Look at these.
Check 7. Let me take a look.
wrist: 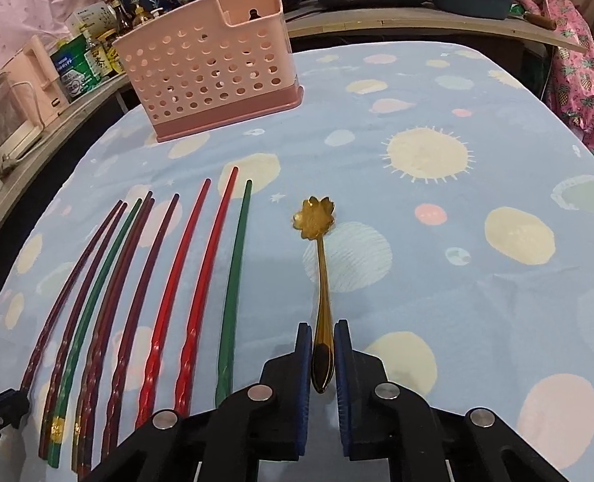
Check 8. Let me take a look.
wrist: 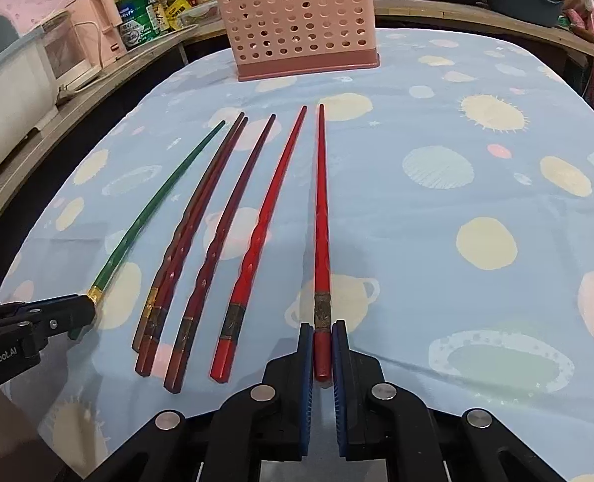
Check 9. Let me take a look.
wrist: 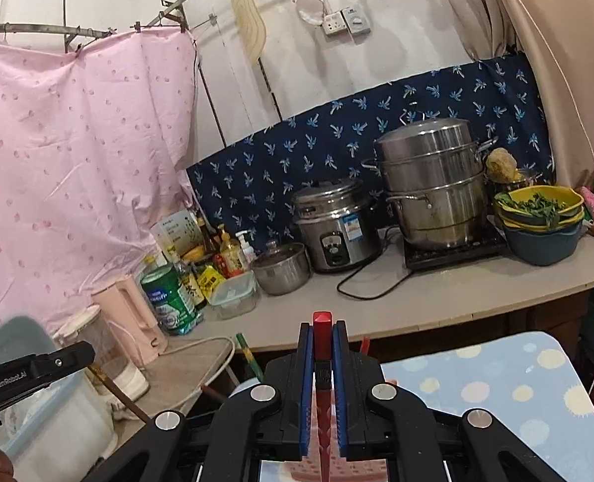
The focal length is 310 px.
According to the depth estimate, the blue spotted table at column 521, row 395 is 13.1 inches from the camera.
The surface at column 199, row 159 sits 53.8 inches from the camera.
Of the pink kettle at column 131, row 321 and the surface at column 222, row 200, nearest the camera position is the pink kettle at column 131, row 321.
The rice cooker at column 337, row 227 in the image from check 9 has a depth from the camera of 35.1 inches.
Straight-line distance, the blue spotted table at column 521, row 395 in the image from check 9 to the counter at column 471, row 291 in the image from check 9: 12.0 inches.
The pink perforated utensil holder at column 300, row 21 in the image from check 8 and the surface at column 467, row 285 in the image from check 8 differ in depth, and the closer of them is the surface at column 467, row 285 in the image from check 8.
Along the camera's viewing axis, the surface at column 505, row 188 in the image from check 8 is 6.5 inches out.
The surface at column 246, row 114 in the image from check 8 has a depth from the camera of 11.5 inches.
